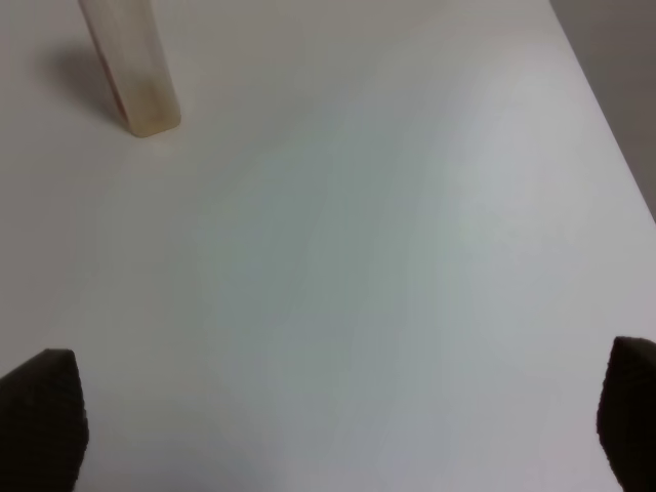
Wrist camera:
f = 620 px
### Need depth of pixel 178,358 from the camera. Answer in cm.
39

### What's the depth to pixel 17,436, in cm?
10

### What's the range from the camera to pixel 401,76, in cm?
56

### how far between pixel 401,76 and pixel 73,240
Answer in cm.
31

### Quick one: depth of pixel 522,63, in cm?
58

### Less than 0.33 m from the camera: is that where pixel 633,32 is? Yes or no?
no

